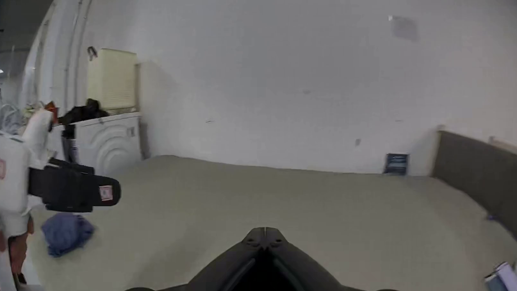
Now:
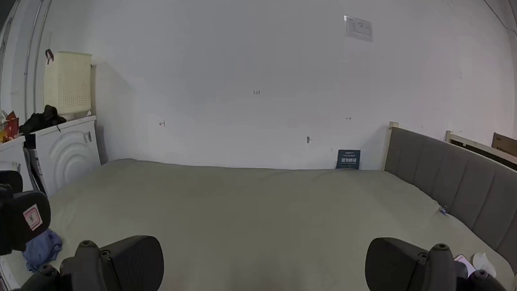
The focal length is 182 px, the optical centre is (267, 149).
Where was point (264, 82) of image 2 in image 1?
[312, 82]
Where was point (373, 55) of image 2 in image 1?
[418, 55]
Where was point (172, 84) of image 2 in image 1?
[219, 83]
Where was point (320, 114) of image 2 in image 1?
[368, 115]
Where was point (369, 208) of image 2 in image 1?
[419, 213]
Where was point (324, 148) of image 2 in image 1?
[372, 151]
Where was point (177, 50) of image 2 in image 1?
[224, 49]
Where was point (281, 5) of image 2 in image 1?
[325, 5]
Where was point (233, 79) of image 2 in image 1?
[281, 79]
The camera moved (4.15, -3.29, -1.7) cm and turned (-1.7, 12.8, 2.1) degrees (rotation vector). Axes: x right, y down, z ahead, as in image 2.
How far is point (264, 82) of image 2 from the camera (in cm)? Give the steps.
In image 1: (312, 82)
Lens distortion: small
Without the rotation = (312, 82) rotated by (1.7, -12.8, -2.1) degrees = (268, 77)
Disparity in y = 77 - 82 = -5 px, too small to triangulate
Depth by eye: about 105.6 cm
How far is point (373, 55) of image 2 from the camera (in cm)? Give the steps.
In image 1: (418, 55)
Lens distortion: too large to triangulate
Depth by eye: about 101.4 cm
